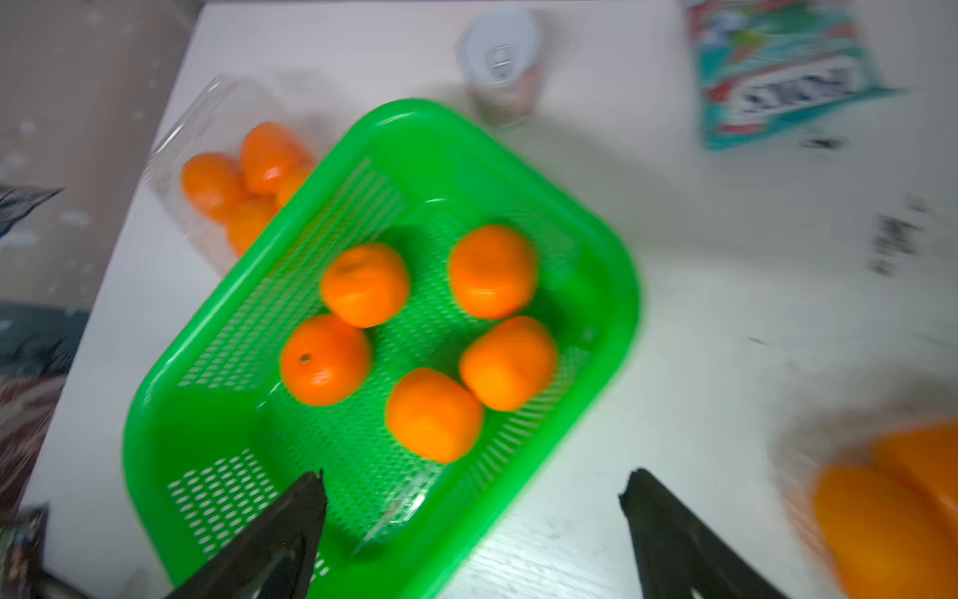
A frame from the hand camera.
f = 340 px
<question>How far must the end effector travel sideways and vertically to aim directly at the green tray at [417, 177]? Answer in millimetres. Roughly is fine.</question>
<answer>60 millimeters left and 38 millimeters up, then it's aligned.</answer>
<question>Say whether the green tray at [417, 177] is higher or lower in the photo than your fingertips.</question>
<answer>The green tray at [417, 177] is higher in the photo.</answer>
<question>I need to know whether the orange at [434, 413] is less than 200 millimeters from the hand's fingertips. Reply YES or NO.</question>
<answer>YES</answer>
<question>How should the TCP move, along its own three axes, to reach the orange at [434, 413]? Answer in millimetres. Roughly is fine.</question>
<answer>In gripper coordinates, the offset from the fingertips to the orange at [434, 413] is 33 millimeters left, 95 millimeters down and 123 millimeters forward.</answer>
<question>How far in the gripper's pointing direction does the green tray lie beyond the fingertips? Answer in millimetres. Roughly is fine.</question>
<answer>274 millimeters more.</answer>
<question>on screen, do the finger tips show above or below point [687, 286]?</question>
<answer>The finger tips appear below point [687, 286] in the picture.</answer>
